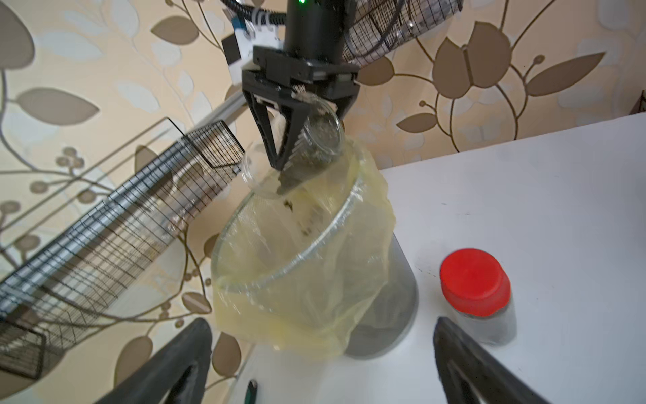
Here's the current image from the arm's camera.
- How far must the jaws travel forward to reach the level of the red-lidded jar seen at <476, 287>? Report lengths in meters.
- 0.122 m
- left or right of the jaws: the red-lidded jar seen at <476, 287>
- right
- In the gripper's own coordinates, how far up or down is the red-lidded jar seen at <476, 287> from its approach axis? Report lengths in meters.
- 0.105 m down
